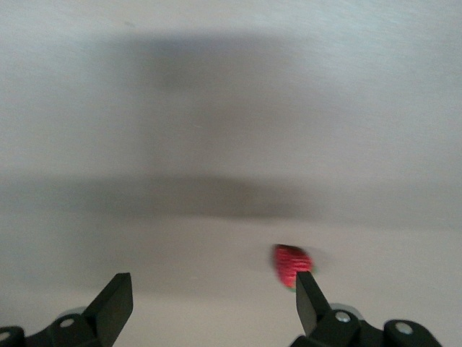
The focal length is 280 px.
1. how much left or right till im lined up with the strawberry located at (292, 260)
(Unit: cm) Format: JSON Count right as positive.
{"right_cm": 6.2}
